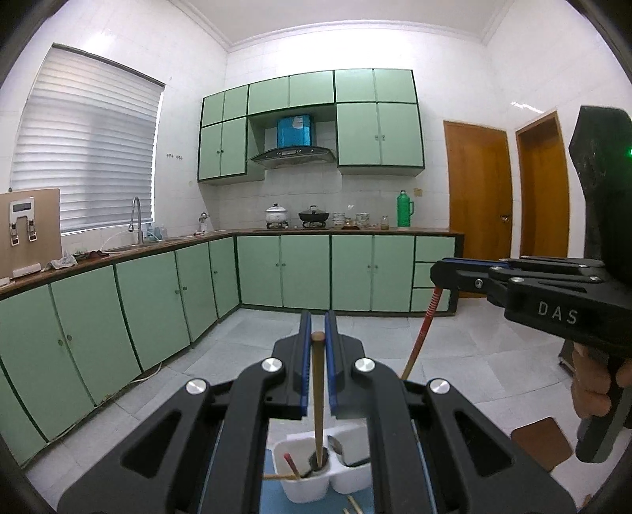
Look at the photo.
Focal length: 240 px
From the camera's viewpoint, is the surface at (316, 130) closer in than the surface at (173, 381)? no
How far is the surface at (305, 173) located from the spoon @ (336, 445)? 261 centimeters
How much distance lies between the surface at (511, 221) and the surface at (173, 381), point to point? 353 centimeters
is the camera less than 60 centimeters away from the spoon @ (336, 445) yes
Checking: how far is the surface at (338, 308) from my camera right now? 220 centimeters
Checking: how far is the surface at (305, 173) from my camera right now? 257 centimeters
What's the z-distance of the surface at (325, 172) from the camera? 253 centimeters
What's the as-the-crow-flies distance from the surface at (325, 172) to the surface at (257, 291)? 145 centimeters
